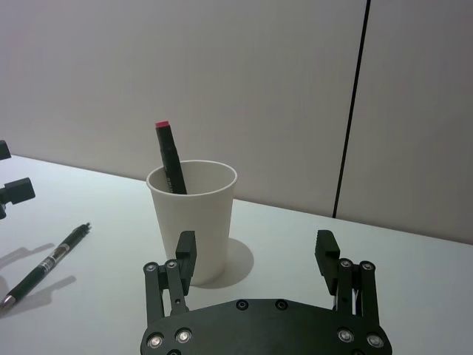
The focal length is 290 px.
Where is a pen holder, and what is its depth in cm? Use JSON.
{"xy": [202, 211], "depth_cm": 25.7}
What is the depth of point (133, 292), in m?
0.294
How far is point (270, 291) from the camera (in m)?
0.299
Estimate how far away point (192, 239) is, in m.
0.161
